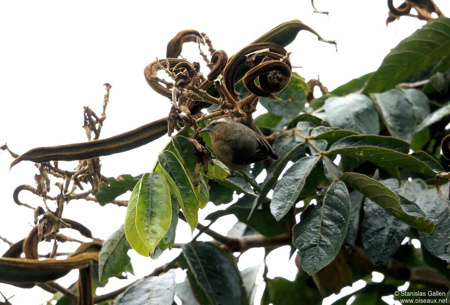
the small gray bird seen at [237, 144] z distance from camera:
738 millimetres.
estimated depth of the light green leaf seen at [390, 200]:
748 millimetres.
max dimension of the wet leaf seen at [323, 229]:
102 millimetres.
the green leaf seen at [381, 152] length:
120 millimetres.
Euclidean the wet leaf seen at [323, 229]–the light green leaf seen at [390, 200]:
77 millimetres.
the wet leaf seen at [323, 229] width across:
49 millimetres.
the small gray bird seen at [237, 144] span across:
47 millimetres.
